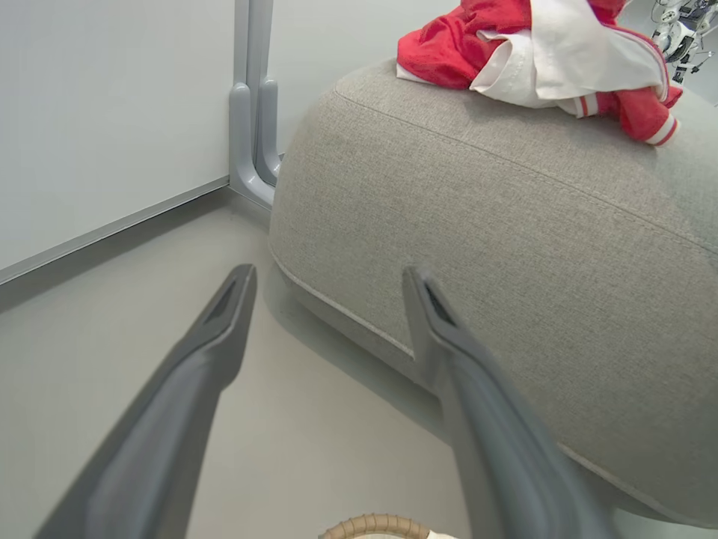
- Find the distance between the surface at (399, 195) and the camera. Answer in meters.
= 0.328
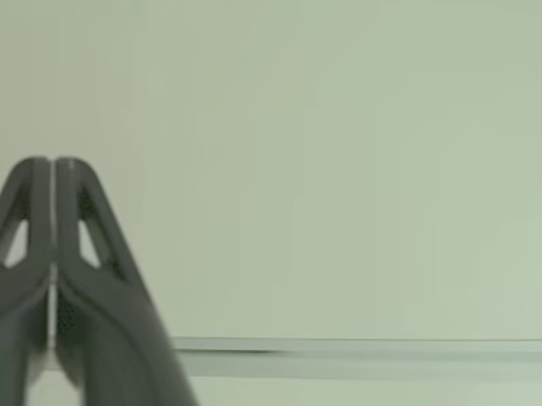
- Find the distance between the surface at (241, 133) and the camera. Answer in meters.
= 0.698
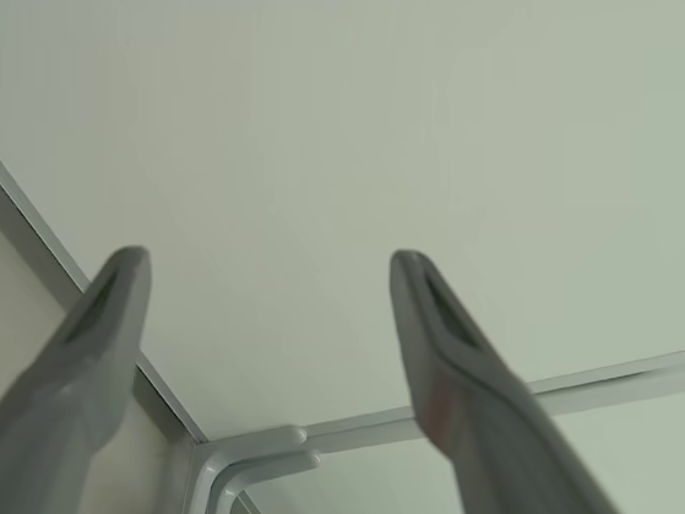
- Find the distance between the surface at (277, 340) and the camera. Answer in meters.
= 0.823
